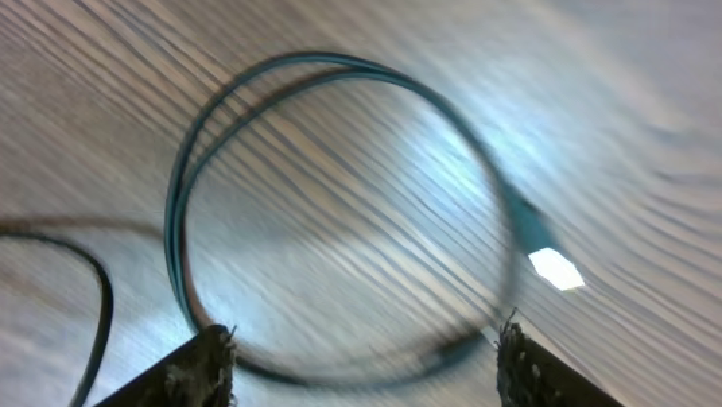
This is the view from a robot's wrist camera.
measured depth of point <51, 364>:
0.224 m
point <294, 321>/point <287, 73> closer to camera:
Point <287, 73>
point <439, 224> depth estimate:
0.208 m
